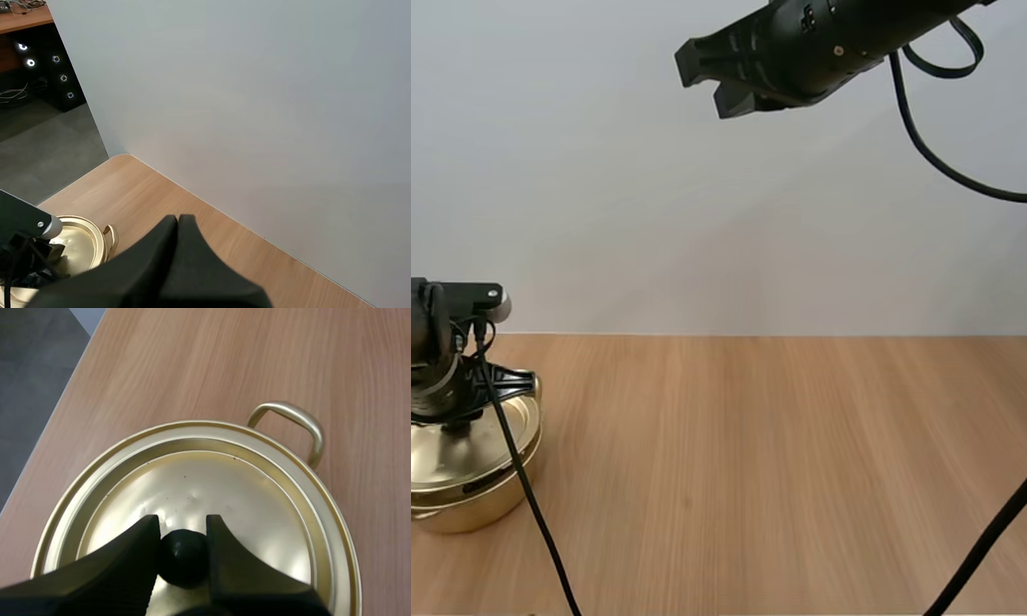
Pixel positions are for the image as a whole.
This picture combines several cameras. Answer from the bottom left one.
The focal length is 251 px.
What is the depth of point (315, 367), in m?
0.264
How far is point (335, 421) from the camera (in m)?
0.240
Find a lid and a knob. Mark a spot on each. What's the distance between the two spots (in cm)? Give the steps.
Lid: pixel (212, 494), depth ~ 15.8 cm
Knob: pixel (183, 557), depth ~ 11.4 cm
Difference in the image plane ~ 2.7 cm
Depth difference = 15.8 - 11.4 = 4.4 cm
Total distance = sqrt(difference in the image plane**2 + depth difference**2) = sqrt(2.7**2 + 4.4**2) = 5.2 cm
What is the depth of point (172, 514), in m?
0.156
